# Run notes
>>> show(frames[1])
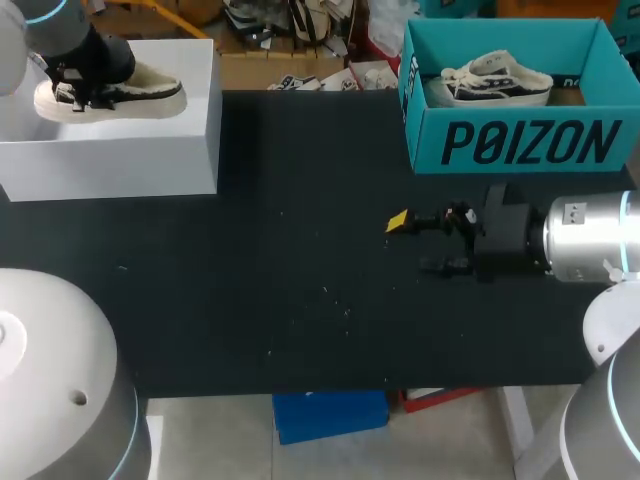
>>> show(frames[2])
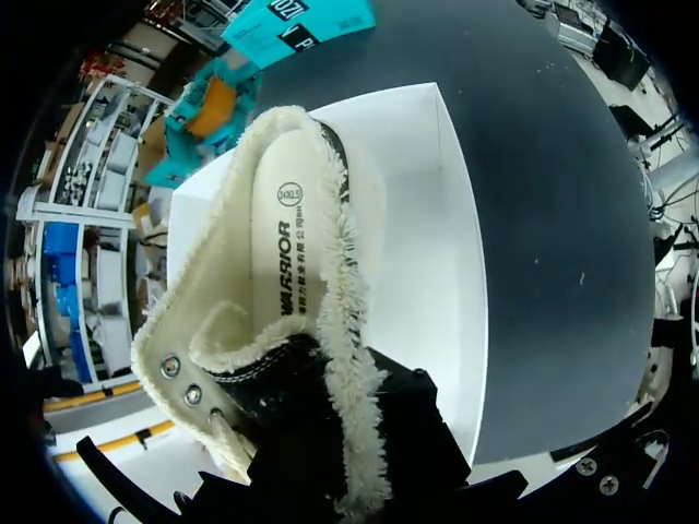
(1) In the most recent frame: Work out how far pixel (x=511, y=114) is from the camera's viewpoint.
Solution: Seen from the camera, pixel (x=511, y=114) lies at a depth of 203 millimeters.
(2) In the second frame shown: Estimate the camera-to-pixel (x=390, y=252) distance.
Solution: From where the picture was taken, pixel (x=390, y=252) is about 258 millimeters away.
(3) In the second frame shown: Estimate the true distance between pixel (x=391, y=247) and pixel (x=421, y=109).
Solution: In the real scene, pixel (x=391, y=247) and pixel (x=421, y=109) are separated by 155 millimeters, point to point.
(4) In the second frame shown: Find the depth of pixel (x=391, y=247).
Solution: In camera coordinates, pixel (x=391, y=247) has a depth of 258 millimeters.
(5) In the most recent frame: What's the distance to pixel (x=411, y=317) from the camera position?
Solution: Along the camera's viewing axis, pixel (x=411, y=317) is 249 millimeters out.
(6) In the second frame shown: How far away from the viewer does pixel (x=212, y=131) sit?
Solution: Looking through the camera, pixel (x=212, y=131) is about 1187 millimeters away.
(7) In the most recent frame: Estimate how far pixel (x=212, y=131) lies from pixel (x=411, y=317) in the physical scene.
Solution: Pixel (x=212, y=131) lies at a distance from pixel (x=411, y=317) of about 1755 millimeters.
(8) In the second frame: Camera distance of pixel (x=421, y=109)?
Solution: In camera coordinates, pixel (x=421, y=109) has a depth of 130 millimeters.
